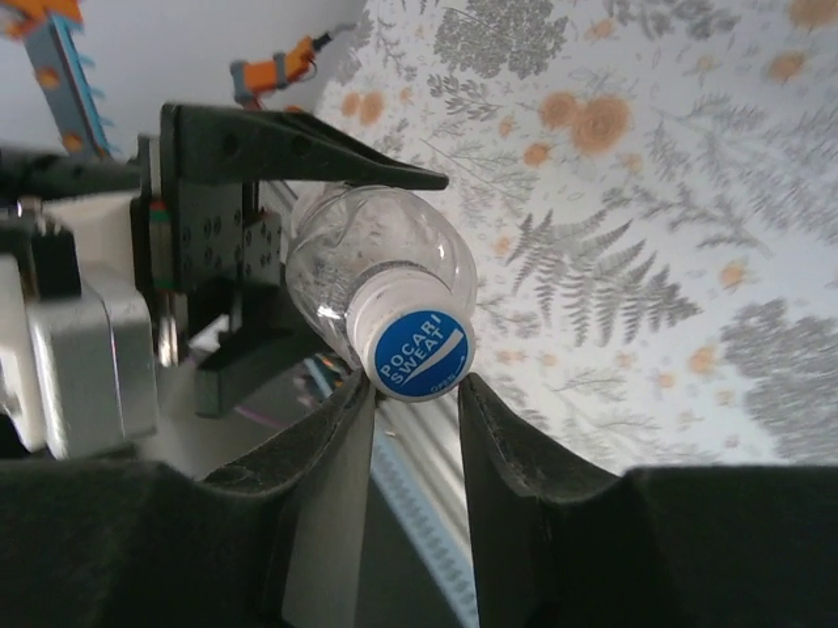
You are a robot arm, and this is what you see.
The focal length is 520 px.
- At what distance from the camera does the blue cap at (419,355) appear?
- The depth is 12.5 cm.
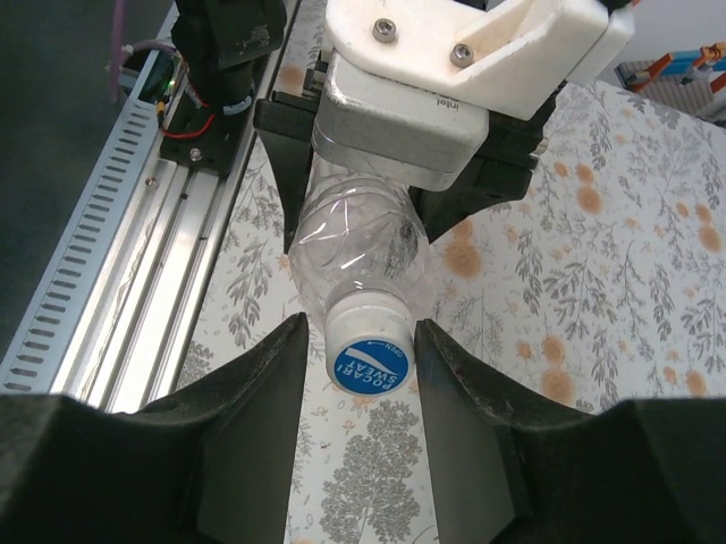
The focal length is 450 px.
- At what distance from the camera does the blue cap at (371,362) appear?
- The depth is 14.3 cm.
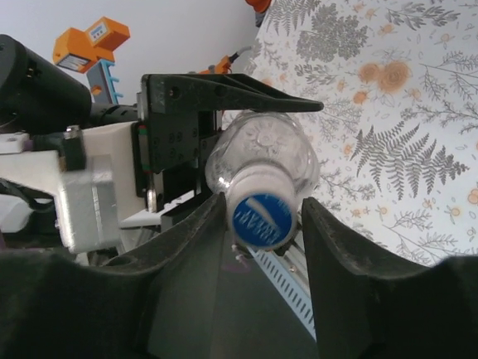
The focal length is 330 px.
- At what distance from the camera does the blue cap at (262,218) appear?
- The depth is 12.8 cm.
